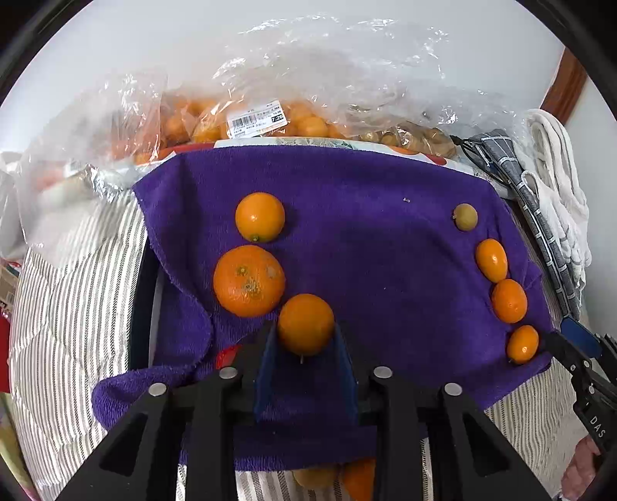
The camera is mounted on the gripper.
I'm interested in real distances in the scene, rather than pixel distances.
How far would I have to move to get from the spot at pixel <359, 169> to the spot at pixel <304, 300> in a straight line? approx 12.7 centimeters
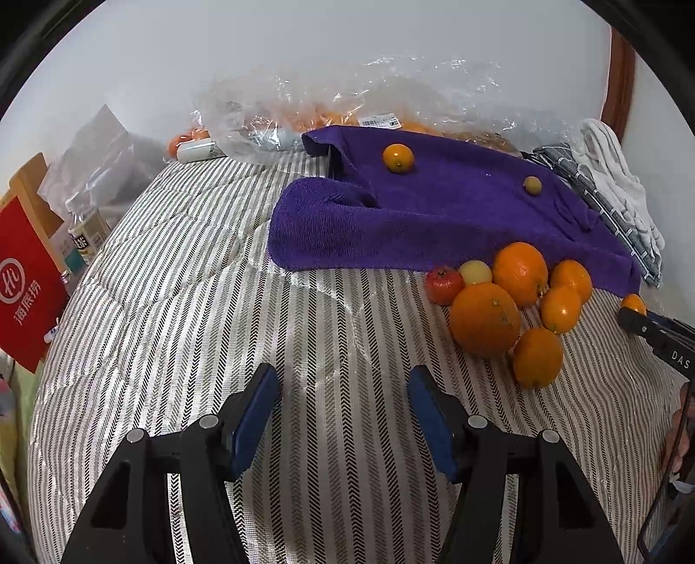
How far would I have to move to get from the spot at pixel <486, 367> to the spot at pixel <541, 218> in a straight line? approx 22.1 centimeters
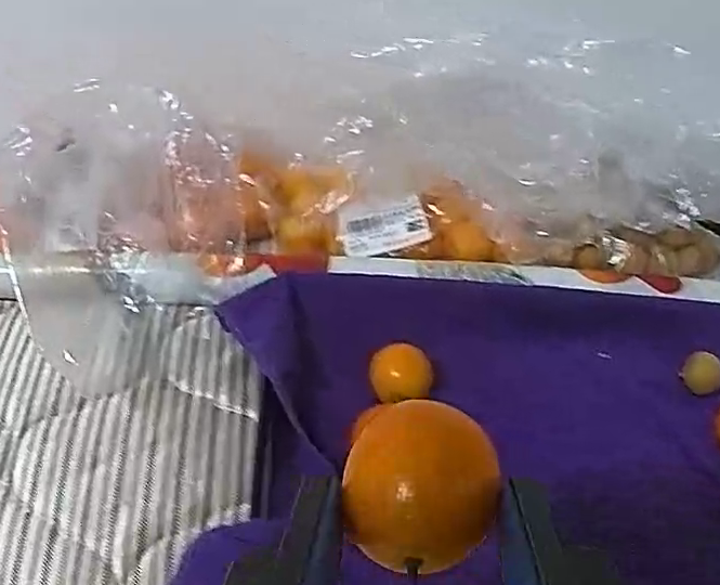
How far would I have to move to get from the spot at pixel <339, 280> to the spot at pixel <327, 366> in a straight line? approx 5.0 centimeters
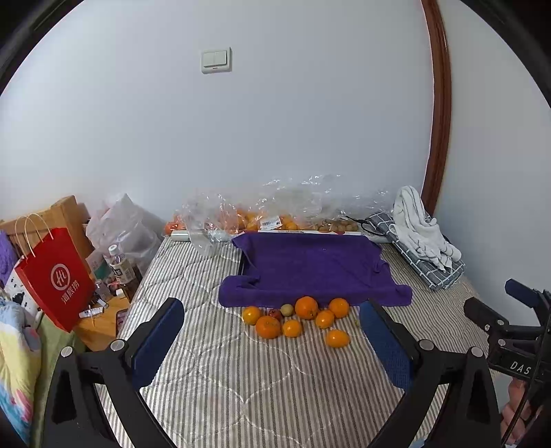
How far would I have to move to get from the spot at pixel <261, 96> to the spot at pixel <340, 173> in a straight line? approx 34.6 centimeters
